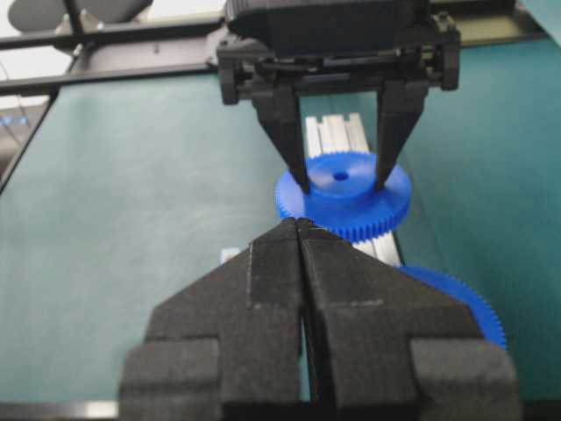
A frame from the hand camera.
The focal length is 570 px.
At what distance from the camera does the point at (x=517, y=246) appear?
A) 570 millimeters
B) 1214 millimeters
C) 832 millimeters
A) 570 millimeters
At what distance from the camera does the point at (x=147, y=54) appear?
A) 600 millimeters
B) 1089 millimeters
B) 1089 millimeters
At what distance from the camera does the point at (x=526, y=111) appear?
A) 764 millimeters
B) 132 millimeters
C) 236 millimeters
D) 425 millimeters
A) 764 millimeters
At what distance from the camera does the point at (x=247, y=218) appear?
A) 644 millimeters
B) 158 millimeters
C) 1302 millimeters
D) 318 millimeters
A) 644 millimeters
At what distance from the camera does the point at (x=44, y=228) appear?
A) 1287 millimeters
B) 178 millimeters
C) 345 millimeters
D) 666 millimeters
D) 666 millimeters
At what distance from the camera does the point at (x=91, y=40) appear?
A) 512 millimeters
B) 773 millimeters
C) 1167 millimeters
C) 1167 millimeters
